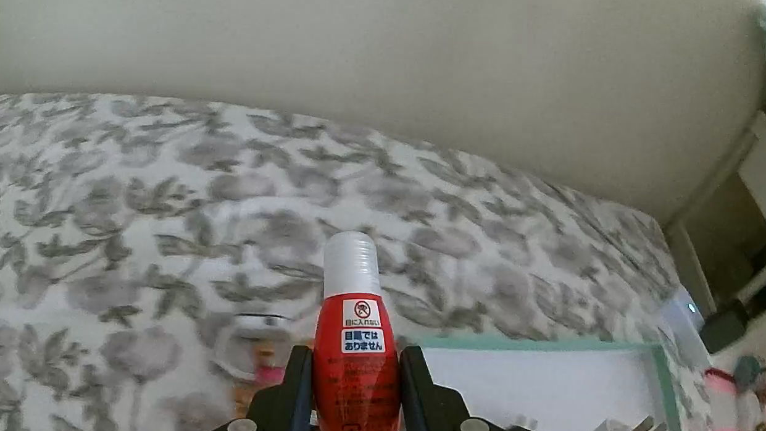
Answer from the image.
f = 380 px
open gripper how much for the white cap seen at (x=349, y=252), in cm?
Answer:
Measured across, the white cap seen at (x=349, y=252) comes to 1.8 cm.
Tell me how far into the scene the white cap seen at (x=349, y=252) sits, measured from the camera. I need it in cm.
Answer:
From the lens, the white cap seen at (x=349, y=252) is about 12.6 cm away.
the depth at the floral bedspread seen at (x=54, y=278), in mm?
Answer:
The depth of the floral bedspread seen at (x=54, y=278) is 266 mm.
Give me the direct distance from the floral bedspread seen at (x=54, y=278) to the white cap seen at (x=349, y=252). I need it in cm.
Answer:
As the crow flies, the floral bedspread seen at (x=54, y=278) to the white cap seen at (x=349, y=252) is 30.4 cm.
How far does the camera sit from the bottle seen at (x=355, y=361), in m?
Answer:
In camera coordinates, the bottle seen at (x=355, y=361) has a depth of 0.108 m.
